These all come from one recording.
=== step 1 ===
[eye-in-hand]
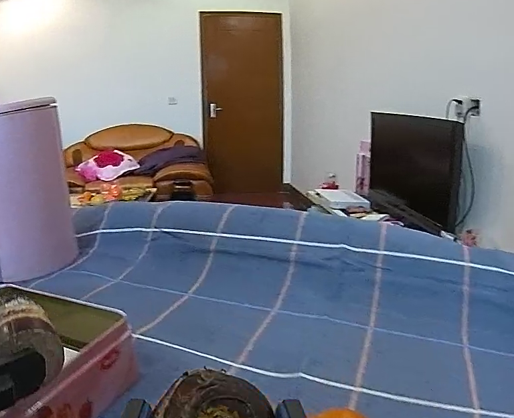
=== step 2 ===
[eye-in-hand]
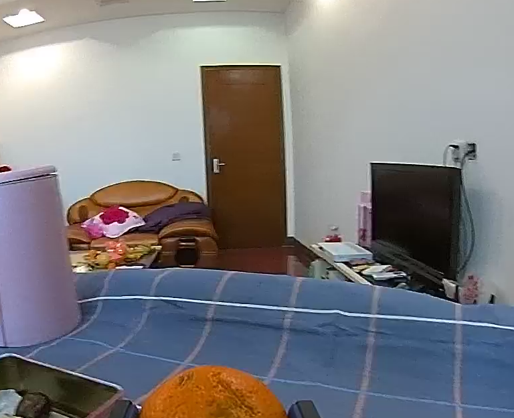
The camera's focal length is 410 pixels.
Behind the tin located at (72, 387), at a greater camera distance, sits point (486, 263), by 1.18 metres.
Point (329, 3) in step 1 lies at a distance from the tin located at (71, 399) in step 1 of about 3.42 metres.
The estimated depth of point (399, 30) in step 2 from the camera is 2.03 metres.
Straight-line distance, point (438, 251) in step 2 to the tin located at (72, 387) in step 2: 1.57 metres.
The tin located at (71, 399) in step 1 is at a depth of 0.20 metres.
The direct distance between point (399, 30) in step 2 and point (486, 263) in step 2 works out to 1.32 metres.
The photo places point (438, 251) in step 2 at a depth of 1.57 metres.
